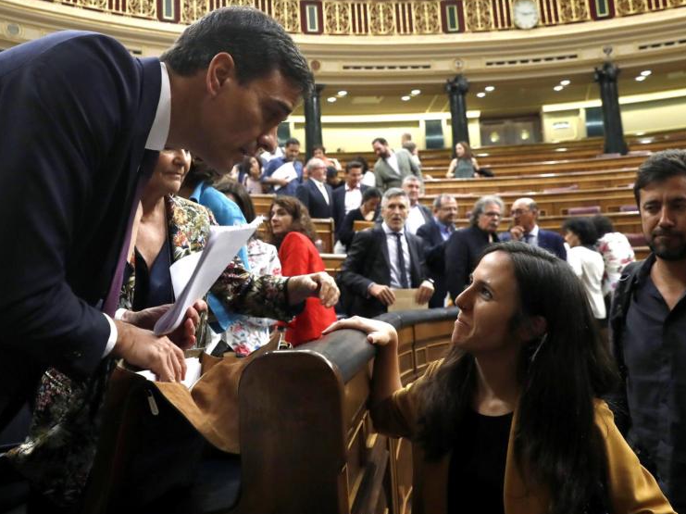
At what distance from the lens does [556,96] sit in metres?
13.7

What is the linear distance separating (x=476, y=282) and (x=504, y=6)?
11713mm

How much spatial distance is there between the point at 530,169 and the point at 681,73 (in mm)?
5827

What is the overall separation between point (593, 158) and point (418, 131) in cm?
592

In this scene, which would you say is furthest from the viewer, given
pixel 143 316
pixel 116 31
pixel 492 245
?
pixel 116 31

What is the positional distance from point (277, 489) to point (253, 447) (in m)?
0.05

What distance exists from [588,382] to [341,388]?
65cm

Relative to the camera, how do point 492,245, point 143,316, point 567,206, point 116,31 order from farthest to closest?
point 116,31 → point 567,206 → point 492,245 → point 143,316

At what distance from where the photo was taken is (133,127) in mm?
805

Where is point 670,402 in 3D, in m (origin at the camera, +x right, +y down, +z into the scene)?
(0.86, 0.38, 1.57)

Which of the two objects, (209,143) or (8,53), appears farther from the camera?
(209,143)

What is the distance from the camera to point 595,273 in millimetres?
3989

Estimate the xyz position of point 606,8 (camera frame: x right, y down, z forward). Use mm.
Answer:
(4930, -4638, 11218)

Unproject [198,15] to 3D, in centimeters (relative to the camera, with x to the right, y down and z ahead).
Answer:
(-257, -429, 1053)

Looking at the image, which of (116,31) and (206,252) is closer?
(206,252)

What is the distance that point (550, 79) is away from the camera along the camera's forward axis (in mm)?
11899

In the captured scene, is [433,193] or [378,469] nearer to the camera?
[378,469]

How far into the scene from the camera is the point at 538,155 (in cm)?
1185

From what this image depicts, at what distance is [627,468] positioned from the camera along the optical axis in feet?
3.49

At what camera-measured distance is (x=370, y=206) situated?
4.76 metres

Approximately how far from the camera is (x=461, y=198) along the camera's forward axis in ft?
24.2

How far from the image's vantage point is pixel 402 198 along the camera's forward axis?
11.2 feet

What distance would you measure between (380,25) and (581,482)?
37.7 ft
